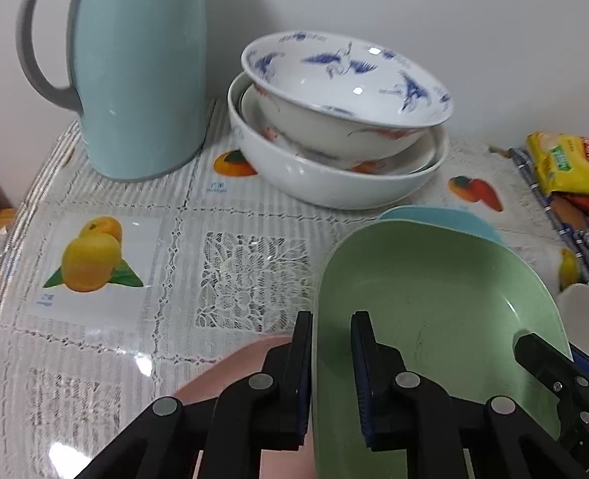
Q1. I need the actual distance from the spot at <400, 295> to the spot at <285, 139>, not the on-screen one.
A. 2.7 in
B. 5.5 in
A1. B. 5.5 in

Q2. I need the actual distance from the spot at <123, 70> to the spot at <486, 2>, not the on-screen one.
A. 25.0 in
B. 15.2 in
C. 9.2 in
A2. B. 15.2 in

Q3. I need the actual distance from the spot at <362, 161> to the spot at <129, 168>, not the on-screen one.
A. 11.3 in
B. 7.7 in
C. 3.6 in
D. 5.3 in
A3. B. 7.7 in

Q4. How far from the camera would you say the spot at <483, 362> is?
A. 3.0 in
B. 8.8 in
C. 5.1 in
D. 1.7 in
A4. C. 5.1 in

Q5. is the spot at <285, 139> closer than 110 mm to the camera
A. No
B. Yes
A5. A. No

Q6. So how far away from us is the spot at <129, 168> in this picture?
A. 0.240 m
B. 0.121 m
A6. A. 0.240 m

